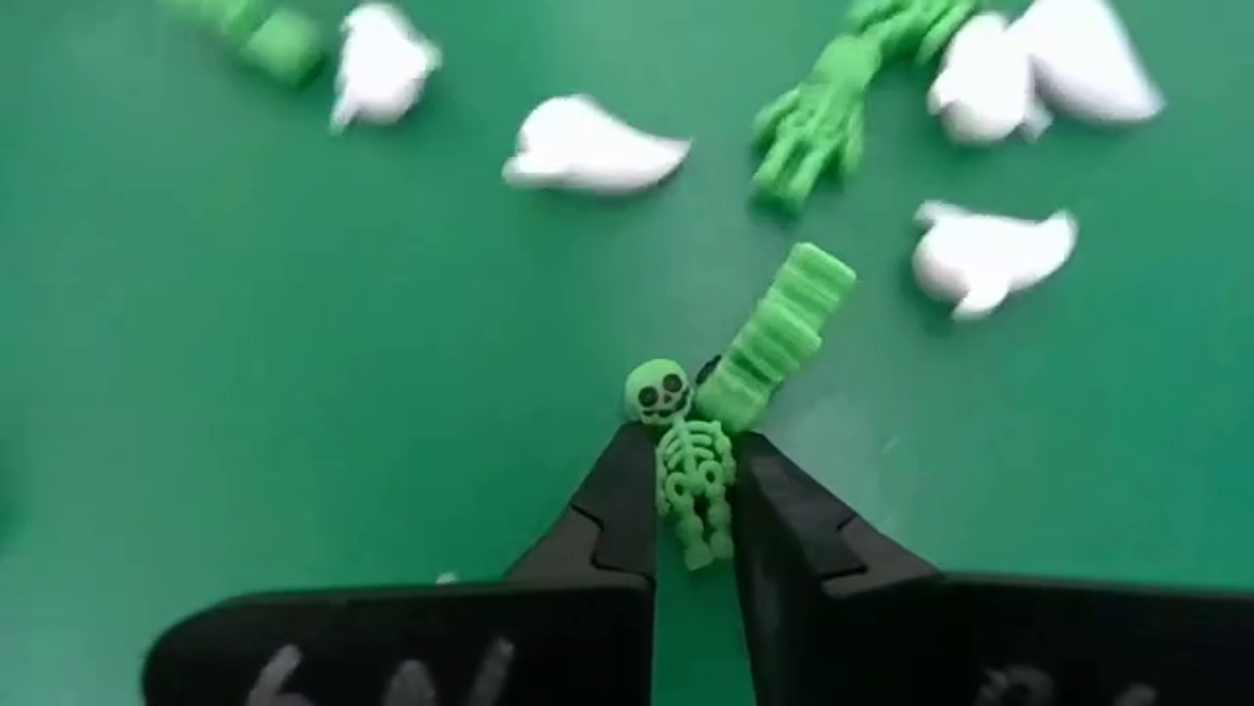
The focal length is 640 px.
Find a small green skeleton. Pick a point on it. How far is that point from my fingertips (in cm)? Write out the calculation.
Where the fingertips would meet: at (694, 464), depth ≈ 10.9 cm
Small green skeleton: at (694, 448), depth ≈ 11.2 cm
Ahead = object depth - fingertip depth = 11.2 - 10.9 = 0.3 cm
Right of the fingertips ≈ 0.0 cm
Down from the fingertips ≈ -0.2 cm
Distance = sqrt(ahead^2 + right^2 + down^2) = sqrt(0.3^2 + 0.0^2 + (-0.2)^2) = 0.4 cm
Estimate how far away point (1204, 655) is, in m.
0.037
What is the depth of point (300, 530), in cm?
12.2
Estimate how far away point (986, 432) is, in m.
0.118
